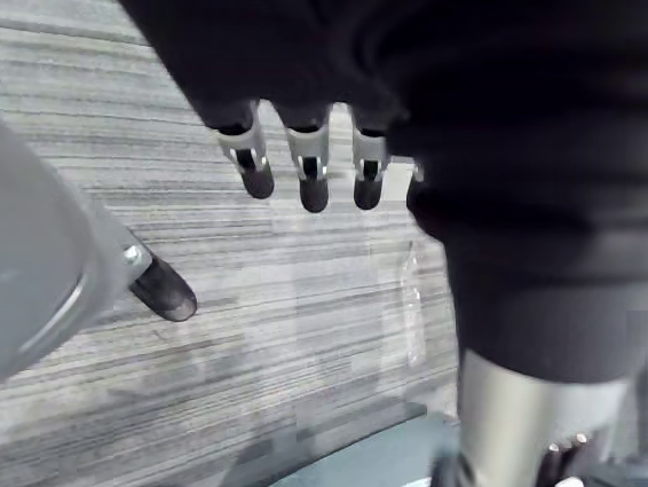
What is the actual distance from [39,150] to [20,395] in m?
0.361

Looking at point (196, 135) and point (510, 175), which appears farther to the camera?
point (196, 135)

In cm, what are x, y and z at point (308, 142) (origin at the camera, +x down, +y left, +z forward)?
(-4.6, 0.7, 16.4)

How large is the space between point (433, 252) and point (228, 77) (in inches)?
33.81

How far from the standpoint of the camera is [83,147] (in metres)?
0.575

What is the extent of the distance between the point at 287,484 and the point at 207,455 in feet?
0.519

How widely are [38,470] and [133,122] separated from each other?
21.82 inches

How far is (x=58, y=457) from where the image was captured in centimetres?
52.7

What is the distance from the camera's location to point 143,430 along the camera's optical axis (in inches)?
22.76

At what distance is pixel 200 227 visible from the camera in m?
0.640

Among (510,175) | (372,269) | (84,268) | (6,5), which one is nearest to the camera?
(510,175)

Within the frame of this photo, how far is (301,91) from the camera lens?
0.072m

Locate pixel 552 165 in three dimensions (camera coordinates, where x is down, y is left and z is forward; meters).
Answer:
(-0.009, -0.027, 0.041)

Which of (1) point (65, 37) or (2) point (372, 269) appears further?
(2) point (372, 269)

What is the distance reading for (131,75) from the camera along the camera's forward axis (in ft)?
2.005

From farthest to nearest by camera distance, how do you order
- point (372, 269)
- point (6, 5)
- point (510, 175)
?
1. point (372, 269)
2. point (6, 5)
3. point (510, 175)

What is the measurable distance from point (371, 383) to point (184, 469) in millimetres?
399

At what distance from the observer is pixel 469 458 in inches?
2.76

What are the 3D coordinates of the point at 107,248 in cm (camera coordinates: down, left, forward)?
(0.3, 14.0, 23.6)

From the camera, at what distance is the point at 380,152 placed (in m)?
0.146

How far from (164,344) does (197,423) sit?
15.5 cm

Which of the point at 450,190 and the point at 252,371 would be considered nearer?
the point at 450,190

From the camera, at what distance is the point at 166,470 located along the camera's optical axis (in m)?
0.588
